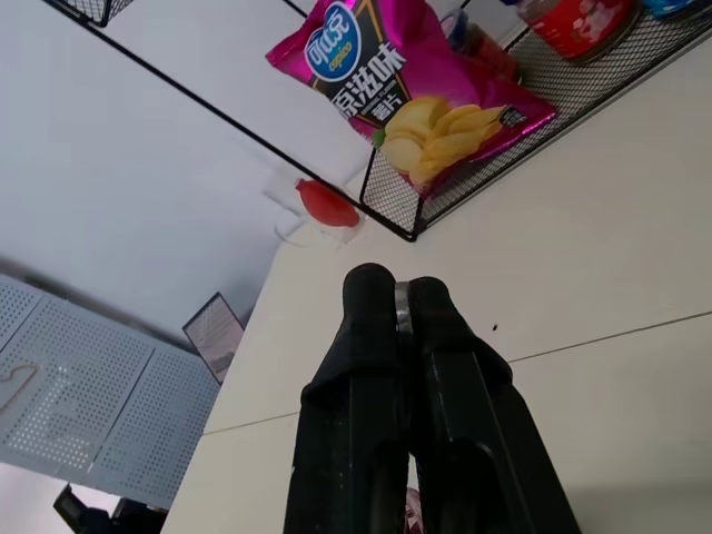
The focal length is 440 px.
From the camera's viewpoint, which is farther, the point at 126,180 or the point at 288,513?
the point at 126,180

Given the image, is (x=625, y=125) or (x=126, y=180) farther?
(x=126, y=180)

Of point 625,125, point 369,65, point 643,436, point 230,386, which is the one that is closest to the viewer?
point 643,436

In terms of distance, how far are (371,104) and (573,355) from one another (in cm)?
23.0

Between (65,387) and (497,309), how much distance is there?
1.409m

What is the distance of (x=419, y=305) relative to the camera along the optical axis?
0.085 meters

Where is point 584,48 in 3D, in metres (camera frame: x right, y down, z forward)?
(0.165, -0.155, 0.309)

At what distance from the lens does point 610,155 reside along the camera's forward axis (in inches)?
10.27

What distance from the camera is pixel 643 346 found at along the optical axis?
0.186 m

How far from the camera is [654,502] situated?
15.4 centimetres

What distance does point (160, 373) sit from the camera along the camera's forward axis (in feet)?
4.730

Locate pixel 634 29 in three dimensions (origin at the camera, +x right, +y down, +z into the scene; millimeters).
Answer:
(193, -162, 297)

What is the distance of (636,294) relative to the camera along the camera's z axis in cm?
20.1

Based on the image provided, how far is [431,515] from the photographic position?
0.209ft

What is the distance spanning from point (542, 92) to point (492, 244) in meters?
0.143

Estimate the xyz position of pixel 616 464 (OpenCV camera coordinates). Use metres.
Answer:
(0.104, 0.078, 0.171)

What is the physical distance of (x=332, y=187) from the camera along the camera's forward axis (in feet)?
1.267

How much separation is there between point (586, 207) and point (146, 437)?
4.768ft

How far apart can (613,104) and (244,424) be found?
0.513m

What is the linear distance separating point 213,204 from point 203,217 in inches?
2.36

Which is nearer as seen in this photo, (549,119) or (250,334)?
(549,119)

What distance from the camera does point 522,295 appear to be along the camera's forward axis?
263 millimetres

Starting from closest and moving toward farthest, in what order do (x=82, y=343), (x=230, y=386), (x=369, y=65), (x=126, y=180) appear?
(x=369, y=65) < (x=230, y=386) < (x=126, y=180) < (x=82, y=343)
